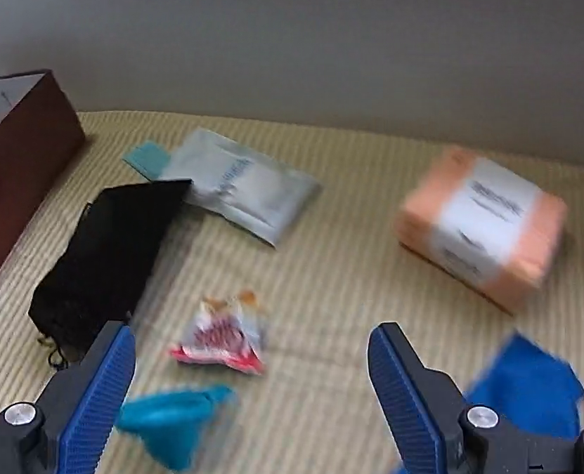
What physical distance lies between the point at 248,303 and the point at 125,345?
177 millimetres

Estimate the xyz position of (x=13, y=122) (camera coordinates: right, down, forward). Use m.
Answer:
(-0.257, -0.105, 0.332)

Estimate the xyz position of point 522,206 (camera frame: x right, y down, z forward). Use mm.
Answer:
(163, -20, 275)

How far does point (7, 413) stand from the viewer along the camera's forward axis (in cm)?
6.7

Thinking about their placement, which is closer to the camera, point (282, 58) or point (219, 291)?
point (219, 291)

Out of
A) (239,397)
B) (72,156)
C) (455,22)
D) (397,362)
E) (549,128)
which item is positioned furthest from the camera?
(72,156)

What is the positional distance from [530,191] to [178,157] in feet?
0.94

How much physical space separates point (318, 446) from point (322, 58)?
295mm

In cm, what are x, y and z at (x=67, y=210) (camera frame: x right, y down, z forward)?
(-21.3, -2.4, 37.5)

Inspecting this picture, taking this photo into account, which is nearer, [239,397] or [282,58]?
[239,397]

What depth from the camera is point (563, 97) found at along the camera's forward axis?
0.30 metres

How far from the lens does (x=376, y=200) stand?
0.35 m

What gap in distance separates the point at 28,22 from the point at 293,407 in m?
0.47

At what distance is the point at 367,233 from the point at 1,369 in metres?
0.31

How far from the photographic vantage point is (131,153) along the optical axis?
0.41m

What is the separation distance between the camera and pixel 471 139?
1.191ft

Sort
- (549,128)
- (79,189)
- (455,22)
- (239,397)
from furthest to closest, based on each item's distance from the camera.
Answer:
(79,189)
(549,128)
(455,22)
(239,397)

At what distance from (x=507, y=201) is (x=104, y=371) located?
27.6 cm

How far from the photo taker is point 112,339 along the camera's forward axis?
0.327 ft

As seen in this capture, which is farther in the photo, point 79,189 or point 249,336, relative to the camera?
point 79,189

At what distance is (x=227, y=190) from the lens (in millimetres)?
341

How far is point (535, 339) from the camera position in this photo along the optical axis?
10.27 inches

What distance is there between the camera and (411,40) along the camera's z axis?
1.014 ft
